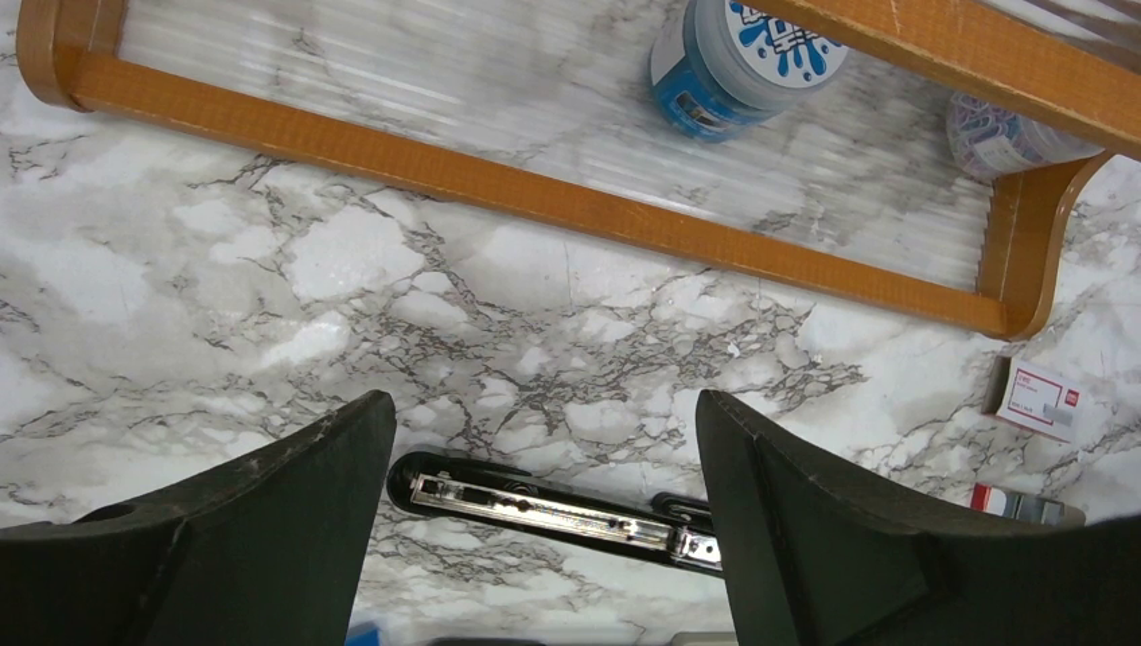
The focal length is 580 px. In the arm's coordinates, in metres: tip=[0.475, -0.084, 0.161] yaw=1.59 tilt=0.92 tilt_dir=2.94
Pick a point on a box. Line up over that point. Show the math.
Box: pixel (1035, 397)
Spot straight below the gripper: (478, 373)
Gap right in the picture ≈ 0.352 m
Gap up in the picture ≈ -0.022 m
Picture right, in the arm's axes = (cos(yaw), sin(yaw)) = (cos(1.59), sin(1.59)) = (-0.019, 1.000)
Picture up, in the arm's axes = (-sin(yaw), cos(yaw)) = (-1.000, -0.019)
Move = gap right · picture right + gap up · picture up = 0.352 · (-0.019, 1.000) + (-0.022) · (-1.000, -0.019) = (0.015, 0.352) m
Goal = tip + move = (0.475, -0.084) + (0.015, 0.352) = (0.490, 0.268) m
Distance to move = √(0.015² + 0.352²) = 0.352 m
Already lined up (within 0.02 m)? 0.352 ≥ 0.02, so no
